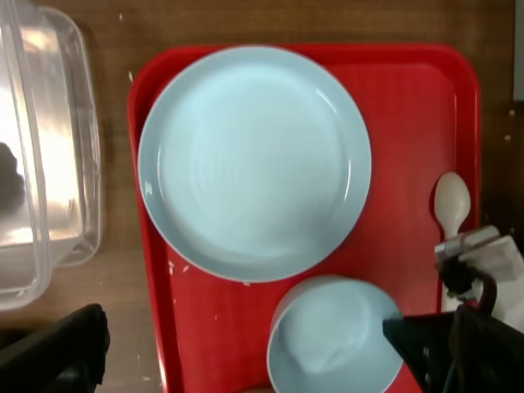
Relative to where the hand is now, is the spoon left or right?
right
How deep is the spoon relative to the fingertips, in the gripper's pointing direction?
22.7 cm
